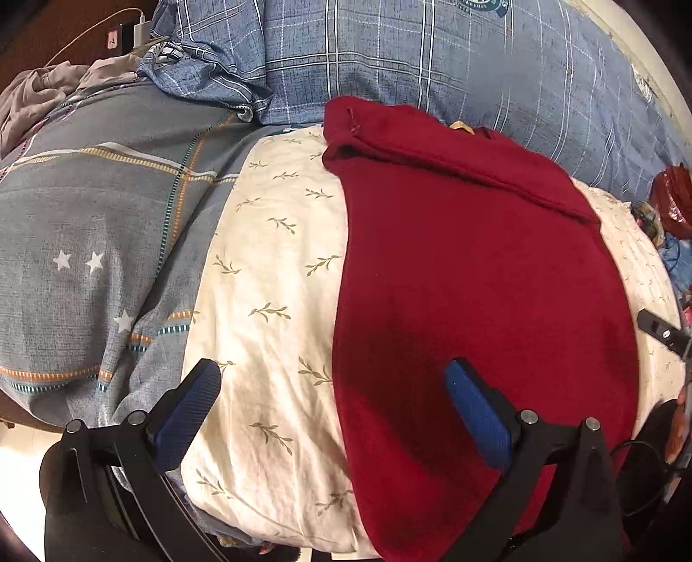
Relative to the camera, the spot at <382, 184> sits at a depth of 22.0 centimeters.
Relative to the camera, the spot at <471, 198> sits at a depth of 22.2 centimeters.
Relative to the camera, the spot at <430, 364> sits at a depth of 13.8 centimeters.
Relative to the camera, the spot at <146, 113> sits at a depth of 20.2 centimeters.
